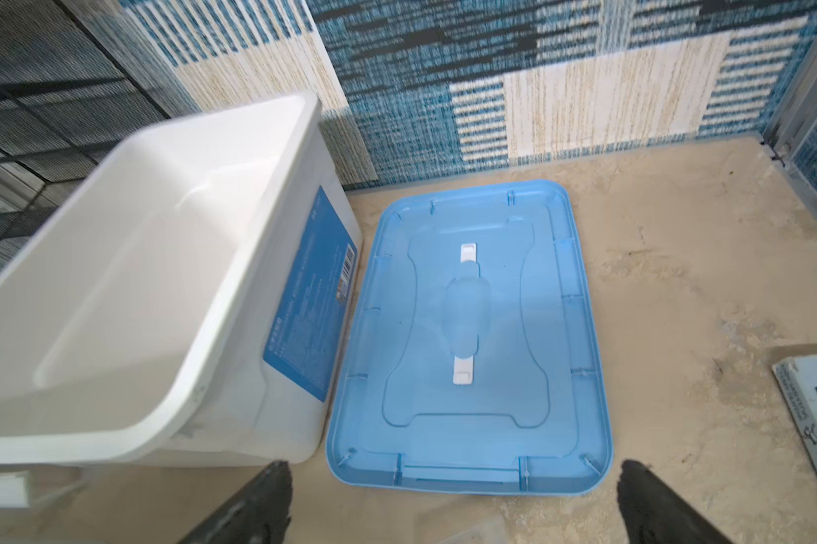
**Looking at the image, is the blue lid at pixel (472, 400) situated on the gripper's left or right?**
Right.

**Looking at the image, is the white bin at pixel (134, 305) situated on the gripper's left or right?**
Left.

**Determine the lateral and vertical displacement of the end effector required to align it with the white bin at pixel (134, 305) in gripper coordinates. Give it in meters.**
It's 0.33 m left and 0.08 m down.

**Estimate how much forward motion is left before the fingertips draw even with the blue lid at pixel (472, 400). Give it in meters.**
Around 0.17 m forward.

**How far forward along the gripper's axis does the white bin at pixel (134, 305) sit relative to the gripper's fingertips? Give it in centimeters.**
25 cm along the approach axis.

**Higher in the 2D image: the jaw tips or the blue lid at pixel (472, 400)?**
The blue lid at pixel (472, 400) is higher in the 2D image.

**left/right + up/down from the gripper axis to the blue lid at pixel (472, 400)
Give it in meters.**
Go 0.02 m right and 0.13 m down.

